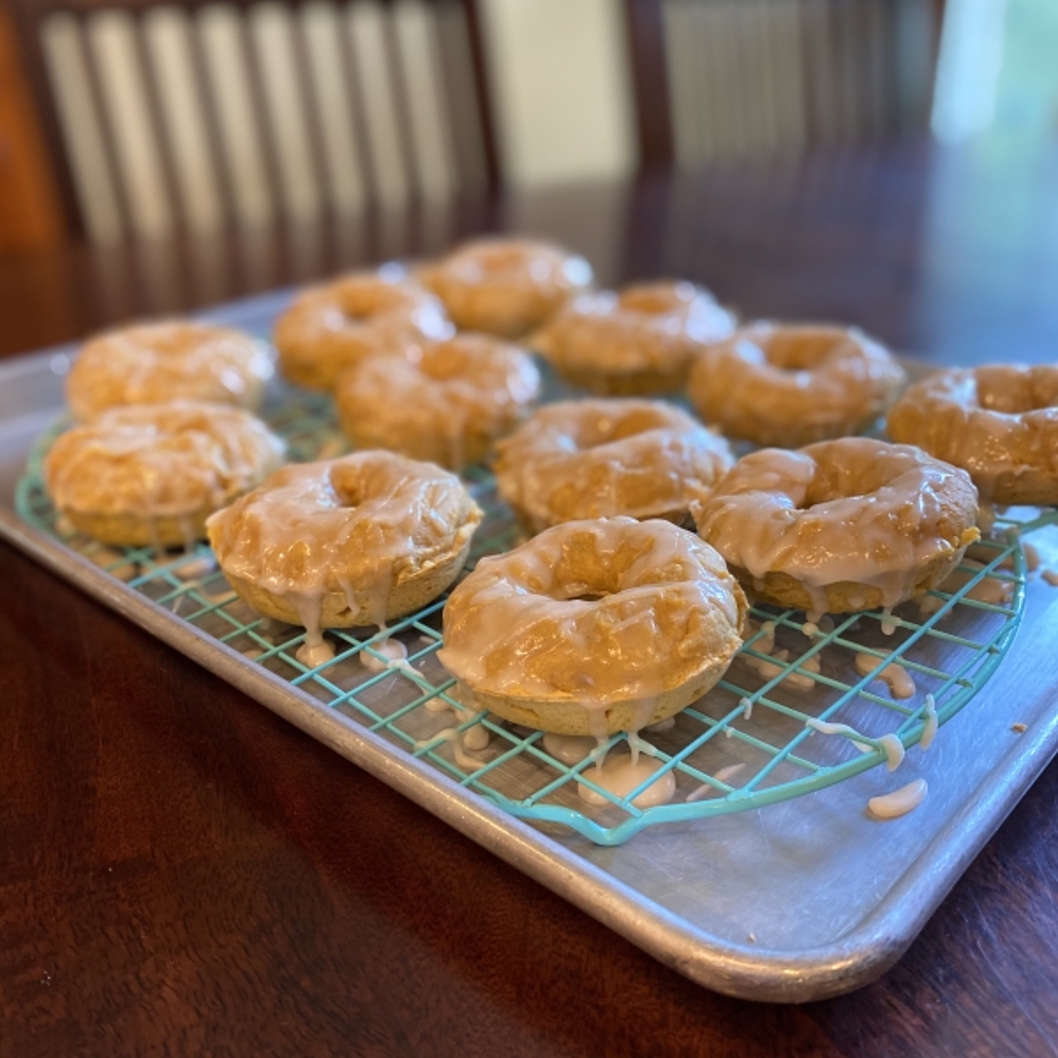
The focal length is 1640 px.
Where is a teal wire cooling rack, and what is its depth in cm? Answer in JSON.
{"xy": [700, 737], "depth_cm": 46.0}
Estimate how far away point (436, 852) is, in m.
0.44
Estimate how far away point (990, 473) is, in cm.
53.9
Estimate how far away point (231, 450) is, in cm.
59.8
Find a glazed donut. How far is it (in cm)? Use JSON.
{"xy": [593, 628], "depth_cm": 46.4}
